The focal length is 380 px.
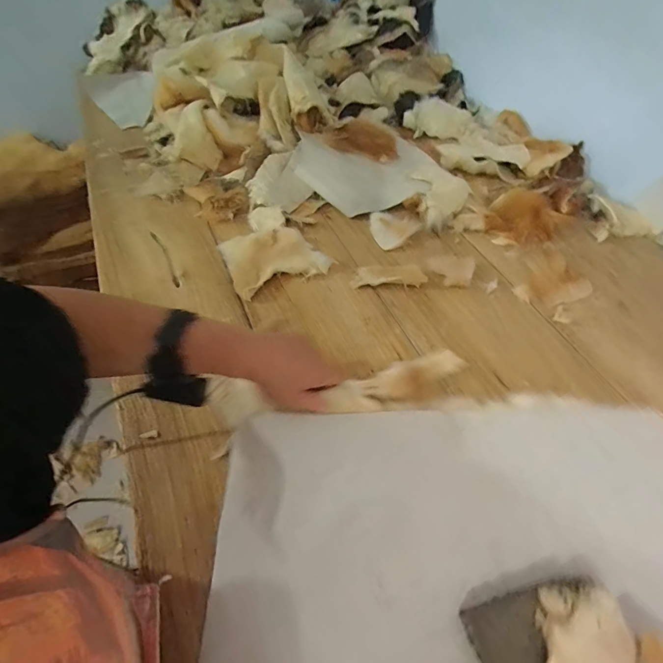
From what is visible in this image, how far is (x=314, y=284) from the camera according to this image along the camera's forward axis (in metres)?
0.648

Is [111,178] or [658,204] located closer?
[658,204]

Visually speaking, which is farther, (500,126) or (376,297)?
(500,126)

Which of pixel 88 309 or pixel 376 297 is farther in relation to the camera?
pixel 376 297

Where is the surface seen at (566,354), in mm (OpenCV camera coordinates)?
(349, 35, 563)

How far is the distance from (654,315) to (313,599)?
0.657 metres

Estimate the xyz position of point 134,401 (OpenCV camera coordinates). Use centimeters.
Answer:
(-27.1, 9.7, 52.3)

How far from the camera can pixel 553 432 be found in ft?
1.593

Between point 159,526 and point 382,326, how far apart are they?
397 millimetres

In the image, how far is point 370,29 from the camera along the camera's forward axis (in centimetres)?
106.7

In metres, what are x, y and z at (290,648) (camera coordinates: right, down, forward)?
(-0.040, 0.307, 0.366)

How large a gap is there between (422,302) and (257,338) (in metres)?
0.305

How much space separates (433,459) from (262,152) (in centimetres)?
69.6

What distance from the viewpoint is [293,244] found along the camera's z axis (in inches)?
27.23

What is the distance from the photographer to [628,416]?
49.0 cm

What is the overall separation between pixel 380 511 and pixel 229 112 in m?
0.826

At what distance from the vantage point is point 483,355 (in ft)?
1.843

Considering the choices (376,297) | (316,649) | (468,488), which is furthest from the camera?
(376,297)

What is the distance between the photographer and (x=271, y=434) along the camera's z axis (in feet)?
1.552

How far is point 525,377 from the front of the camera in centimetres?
54.0

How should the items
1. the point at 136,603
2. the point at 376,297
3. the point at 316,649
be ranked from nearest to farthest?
the point at 136,603
the point at 316,649
the point at 376,297

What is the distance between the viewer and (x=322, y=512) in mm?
437

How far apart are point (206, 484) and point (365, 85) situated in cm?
100.8
